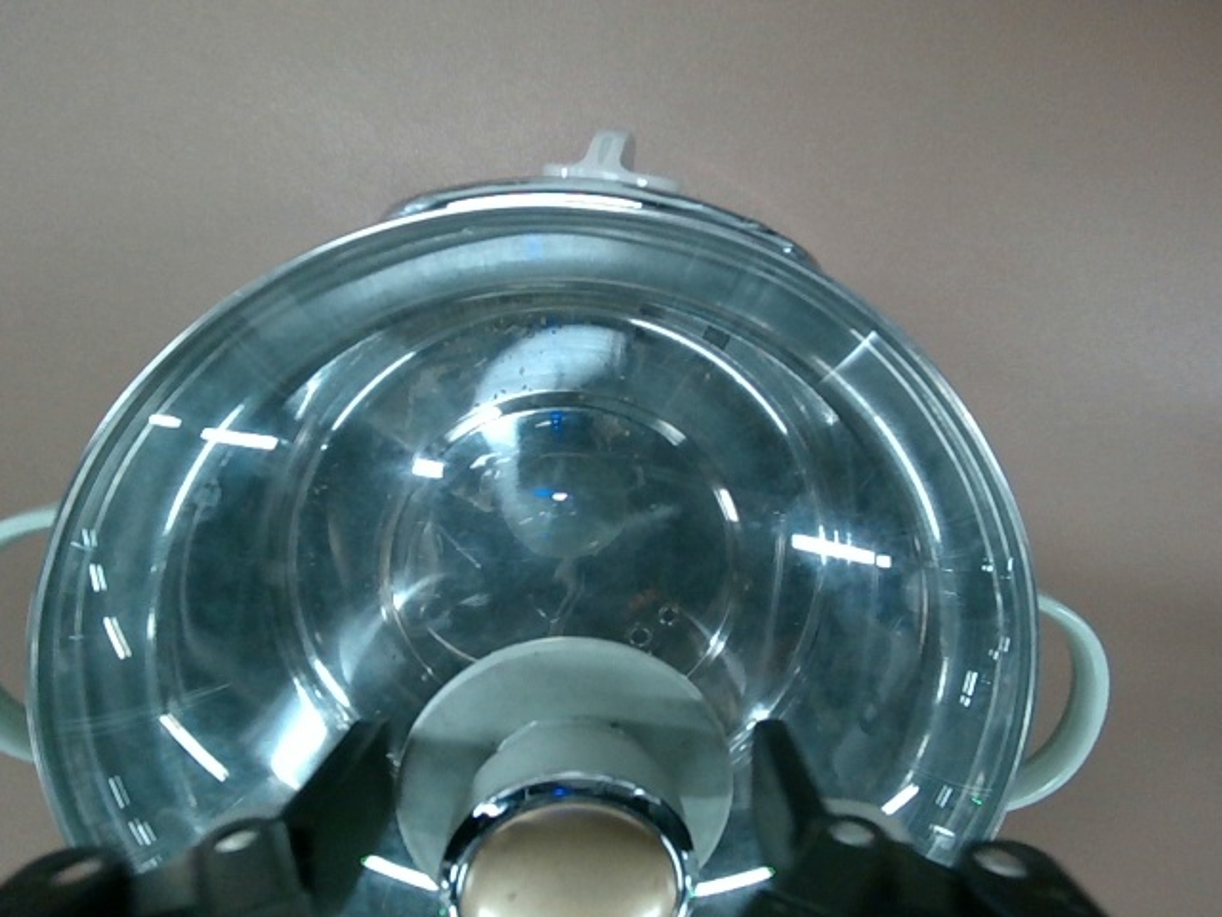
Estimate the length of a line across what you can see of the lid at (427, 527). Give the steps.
Physical size ≈ 21.8 cm
Endpoints: (67, 497), (1029, 579)
Apparent size = √((1029 - 67)² + (579 - 497)²) = 965 px
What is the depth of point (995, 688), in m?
0.176
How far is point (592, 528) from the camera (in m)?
0.199
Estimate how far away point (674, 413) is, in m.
0.193
